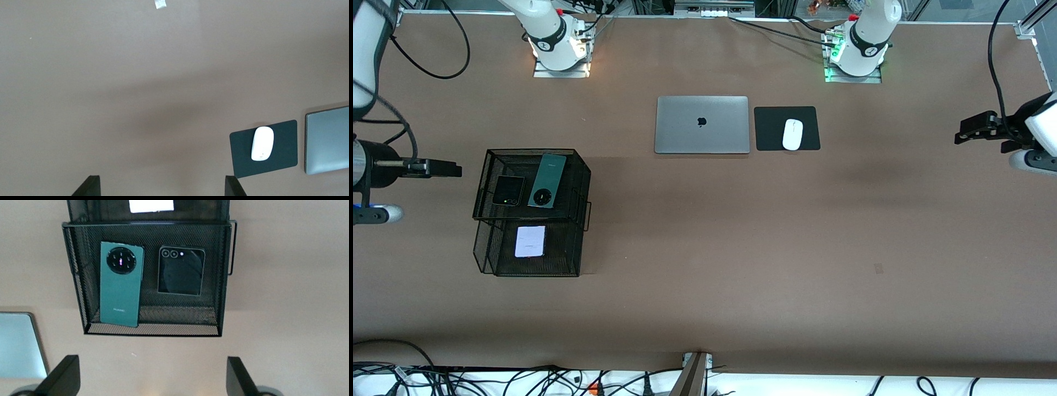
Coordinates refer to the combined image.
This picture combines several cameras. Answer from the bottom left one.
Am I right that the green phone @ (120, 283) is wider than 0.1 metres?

No.

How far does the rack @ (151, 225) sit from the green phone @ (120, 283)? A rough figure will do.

The distance is about 0.12 metres.

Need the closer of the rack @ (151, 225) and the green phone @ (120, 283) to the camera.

the rack

